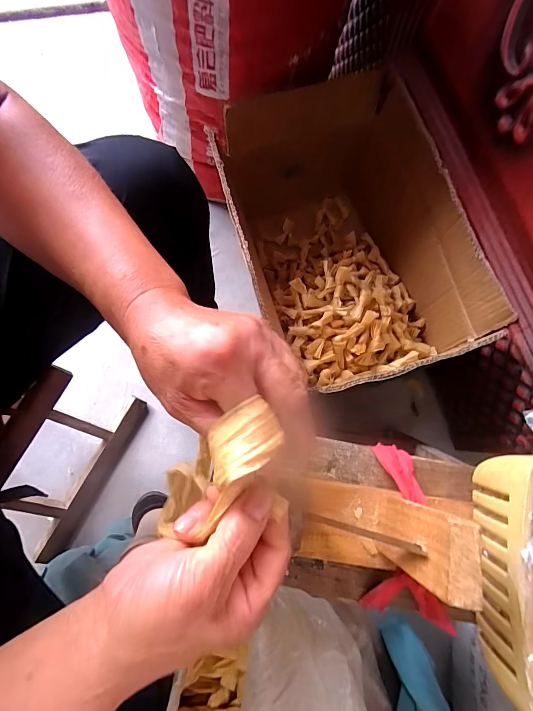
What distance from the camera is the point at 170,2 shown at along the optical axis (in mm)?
421

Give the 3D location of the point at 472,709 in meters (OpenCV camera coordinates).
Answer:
(0.293, 0.503, 0.475)

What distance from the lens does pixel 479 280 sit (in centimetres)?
46.4

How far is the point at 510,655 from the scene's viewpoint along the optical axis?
0.21 metres

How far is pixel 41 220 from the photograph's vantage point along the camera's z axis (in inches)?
8.56

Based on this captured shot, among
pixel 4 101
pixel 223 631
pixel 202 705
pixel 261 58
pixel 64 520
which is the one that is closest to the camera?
pixel 223 631

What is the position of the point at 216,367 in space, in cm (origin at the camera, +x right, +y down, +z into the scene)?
(-2.5, 0.6, 16.8)

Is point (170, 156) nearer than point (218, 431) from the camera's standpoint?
No

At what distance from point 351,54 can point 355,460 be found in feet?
2.47

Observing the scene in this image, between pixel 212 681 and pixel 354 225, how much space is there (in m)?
0.83

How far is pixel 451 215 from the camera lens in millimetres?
486

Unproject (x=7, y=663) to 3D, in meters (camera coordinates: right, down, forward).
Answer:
(-0.143, 0.169, 0.184)

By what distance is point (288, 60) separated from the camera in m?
0.50

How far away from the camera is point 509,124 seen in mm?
375

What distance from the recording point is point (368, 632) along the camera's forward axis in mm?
504

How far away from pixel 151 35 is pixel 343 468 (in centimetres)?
63.7

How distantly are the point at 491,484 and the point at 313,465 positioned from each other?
138 millimetres

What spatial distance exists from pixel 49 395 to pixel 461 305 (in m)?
0.58

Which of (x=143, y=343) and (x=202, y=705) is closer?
(x=143, y=343)

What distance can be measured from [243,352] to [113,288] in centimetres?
9.7

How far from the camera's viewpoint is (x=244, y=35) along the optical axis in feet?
1.49

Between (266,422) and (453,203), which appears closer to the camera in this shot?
(266,422)

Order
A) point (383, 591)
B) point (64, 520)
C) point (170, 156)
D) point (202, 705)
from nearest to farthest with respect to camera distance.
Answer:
point (383, 591), point (170, 156), point (202, 705), point (64, 520)
